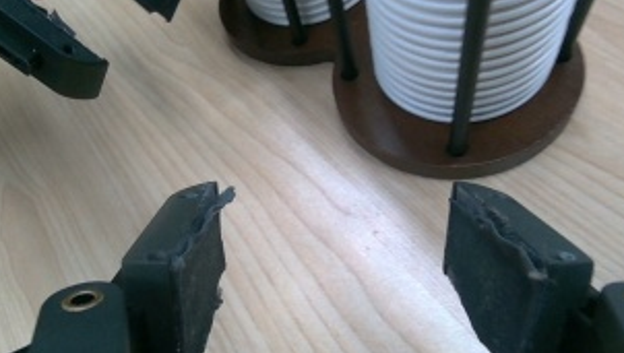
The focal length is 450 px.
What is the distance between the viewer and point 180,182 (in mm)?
220

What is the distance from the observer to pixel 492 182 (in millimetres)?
185

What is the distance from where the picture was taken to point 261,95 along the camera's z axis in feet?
0.78

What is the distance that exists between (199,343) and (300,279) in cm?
10.2

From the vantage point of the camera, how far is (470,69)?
0.450 ft

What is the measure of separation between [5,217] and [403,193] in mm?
208

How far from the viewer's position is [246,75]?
0.25 m

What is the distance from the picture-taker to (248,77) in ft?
0.81

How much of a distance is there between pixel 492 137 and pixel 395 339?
0.290 ft

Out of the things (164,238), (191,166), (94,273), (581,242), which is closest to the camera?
(164,238)

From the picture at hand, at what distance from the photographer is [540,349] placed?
0.236 ft

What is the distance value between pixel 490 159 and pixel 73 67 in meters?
0.15

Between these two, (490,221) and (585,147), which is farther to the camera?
(585,147)

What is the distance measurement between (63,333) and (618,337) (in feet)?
0.24

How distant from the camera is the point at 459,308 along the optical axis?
163 millimetres

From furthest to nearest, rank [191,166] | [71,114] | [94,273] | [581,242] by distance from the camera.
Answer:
[71,114], [191,166], [94,273], [581,242]

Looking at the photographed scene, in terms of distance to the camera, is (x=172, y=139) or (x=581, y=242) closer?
(x=581, y=242)

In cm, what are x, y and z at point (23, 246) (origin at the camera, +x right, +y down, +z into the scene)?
(-14.6, 3.6, 22.1)

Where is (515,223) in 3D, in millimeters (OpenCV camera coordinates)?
(36, 8, 79)

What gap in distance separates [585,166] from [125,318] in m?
0.18

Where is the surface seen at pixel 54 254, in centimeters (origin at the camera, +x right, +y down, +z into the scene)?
(-12.6, 3.8, 21.4)

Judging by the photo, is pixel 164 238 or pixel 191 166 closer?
pixel 164 238

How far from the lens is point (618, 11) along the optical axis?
8.52 inches
